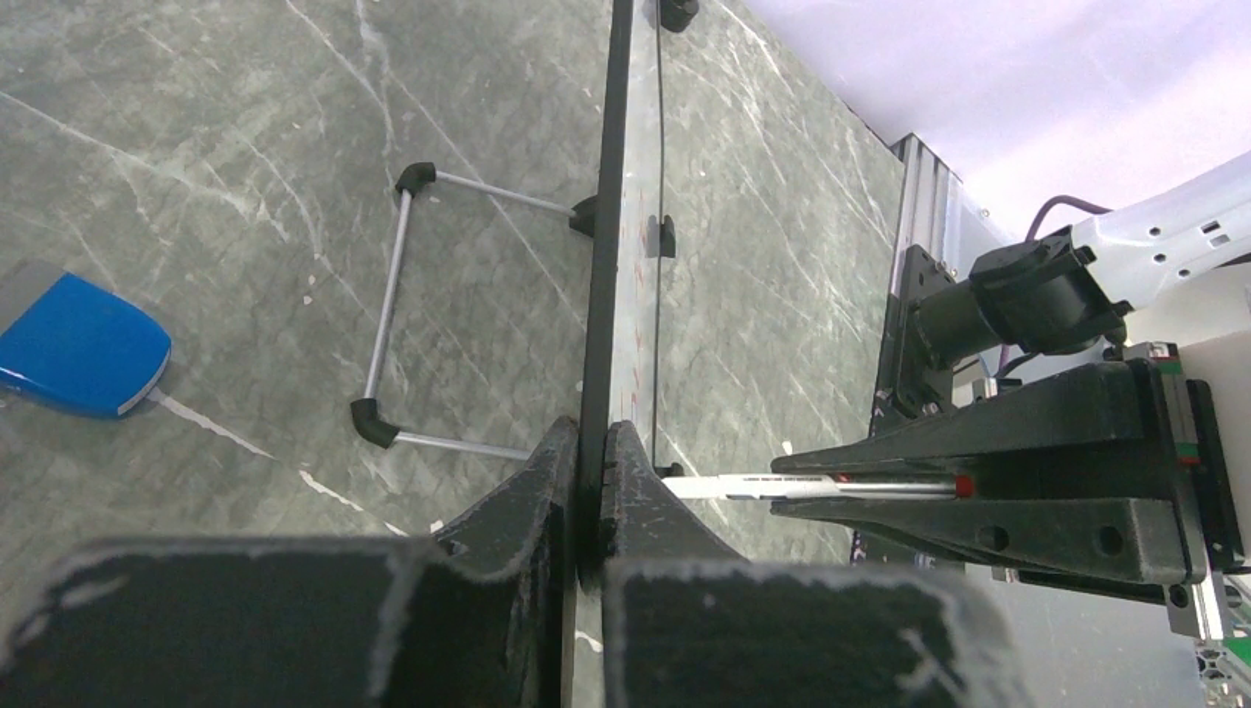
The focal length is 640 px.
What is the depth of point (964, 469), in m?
0.232
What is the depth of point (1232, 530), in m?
0.166
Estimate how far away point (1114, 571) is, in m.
0.168
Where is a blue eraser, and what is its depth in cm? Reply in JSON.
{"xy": [84, 347], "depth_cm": 22.4}
